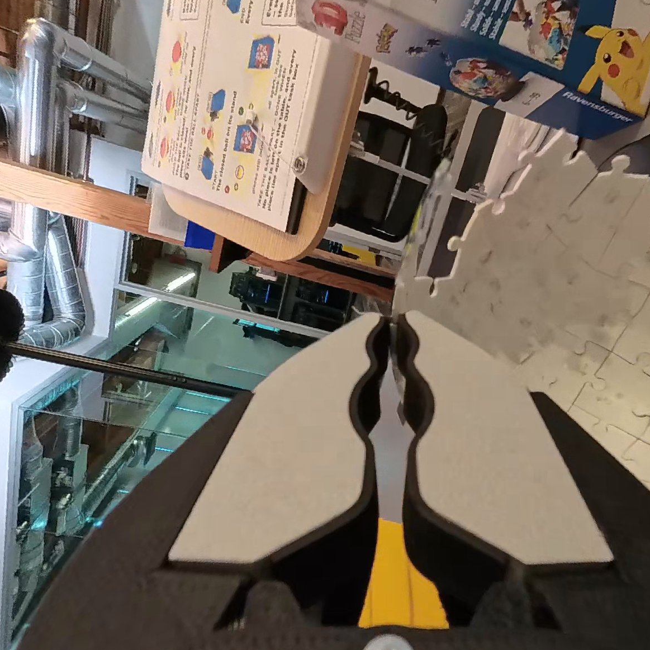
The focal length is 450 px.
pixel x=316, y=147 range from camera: 33cm
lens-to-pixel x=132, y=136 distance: 437cm
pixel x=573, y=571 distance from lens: 6cm
